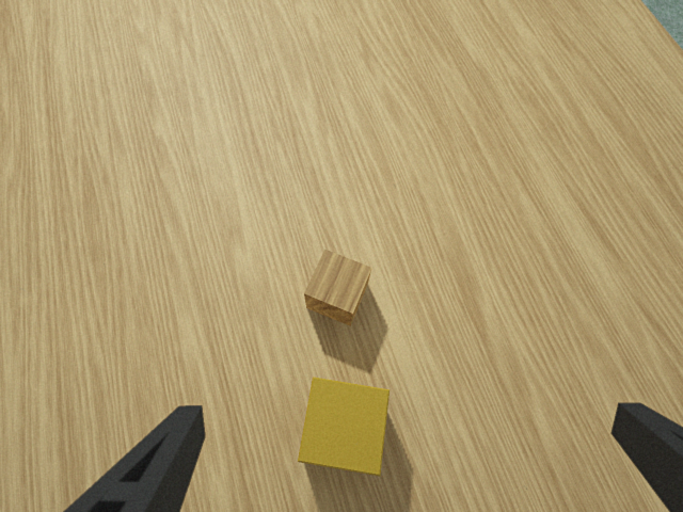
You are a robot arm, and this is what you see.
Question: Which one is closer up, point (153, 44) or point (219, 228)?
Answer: Point (219, 228).

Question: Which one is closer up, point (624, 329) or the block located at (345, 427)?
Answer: The block located at (345, 427).

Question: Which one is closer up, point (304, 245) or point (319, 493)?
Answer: Point (319, 493).

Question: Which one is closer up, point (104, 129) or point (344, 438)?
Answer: Point (344, 438).

